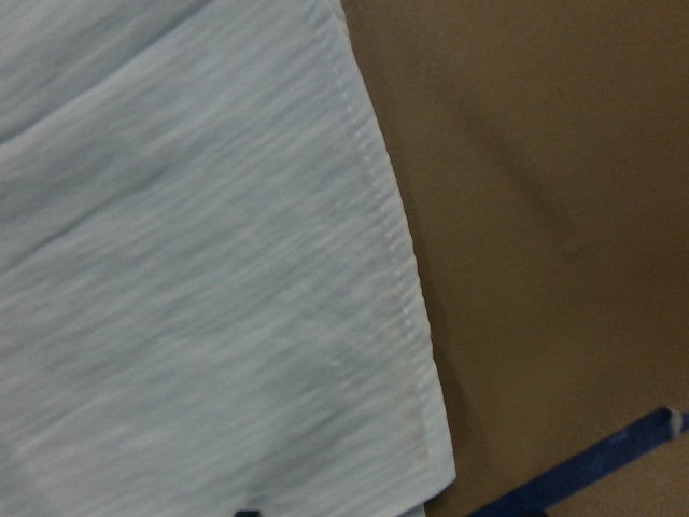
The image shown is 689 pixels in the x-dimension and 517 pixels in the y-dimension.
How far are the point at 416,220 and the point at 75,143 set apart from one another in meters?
0.099

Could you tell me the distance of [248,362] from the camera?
142 mm

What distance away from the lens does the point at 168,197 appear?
0.141m

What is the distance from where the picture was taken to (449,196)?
0.143m

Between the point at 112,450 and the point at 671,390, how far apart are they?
0.162m

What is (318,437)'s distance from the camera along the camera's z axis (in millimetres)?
143

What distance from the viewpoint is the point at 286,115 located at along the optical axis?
14.1cm

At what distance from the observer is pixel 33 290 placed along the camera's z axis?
0.142 m

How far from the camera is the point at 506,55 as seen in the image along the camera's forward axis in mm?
143

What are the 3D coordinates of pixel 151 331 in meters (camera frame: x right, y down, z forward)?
(-0.056, 0.021, 0.142)

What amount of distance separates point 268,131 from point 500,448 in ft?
0.369

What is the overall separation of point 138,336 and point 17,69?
3.29 inches

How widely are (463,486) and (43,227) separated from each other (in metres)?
0.142

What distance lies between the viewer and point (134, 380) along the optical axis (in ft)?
0.467

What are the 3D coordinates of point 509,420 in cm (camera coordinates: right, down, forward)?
(4.7, 4.7, 14.4)

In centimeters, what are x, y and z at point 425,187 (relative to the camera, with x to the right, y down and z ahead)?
(2.3, -2.0, 14.3)

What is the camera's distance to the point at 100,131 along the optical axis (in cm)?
14.1

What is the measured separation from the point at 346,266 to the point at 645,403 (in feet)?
0.311
